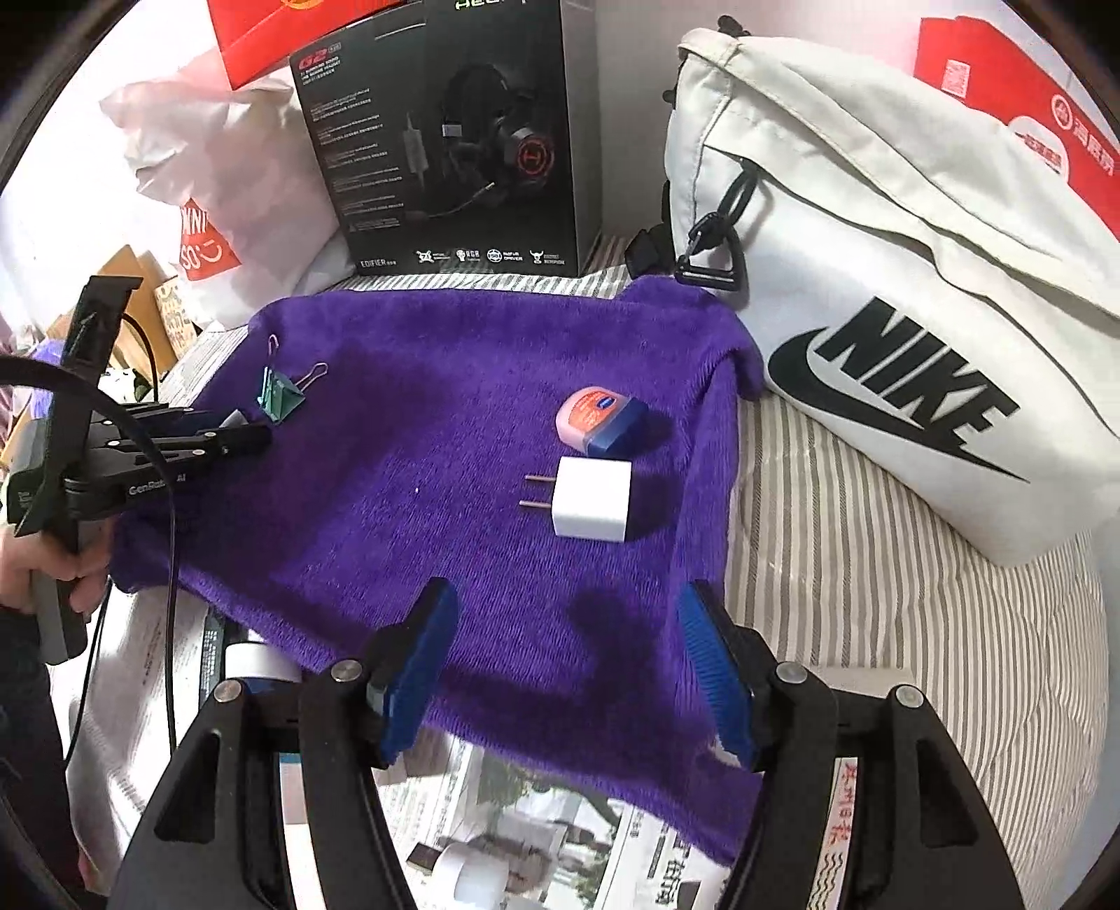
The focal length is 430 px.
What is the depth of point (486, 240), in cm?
28.6
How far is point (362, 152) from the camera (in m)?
0.226
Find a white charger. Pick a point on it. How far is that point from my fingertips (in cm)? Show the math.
Where the fingertips would meet: at (573, 593), depth ≈ 12.9 cm
White charger: at (589, 507), depth ≈ 15.8 cm
Forward = object depth - fingertip depth = 15.8 - 12.9 = 2.9 cm
Right of the fingertips ≈ 0.6 cm
Down from the fingertips ≈ -2.5 cm
Straight-line distance = √(forward² + right² + down²) = √(2.9² + 0.6² + (-2.5)²) = 3.9 cm
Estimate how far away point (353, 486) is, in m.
0.200
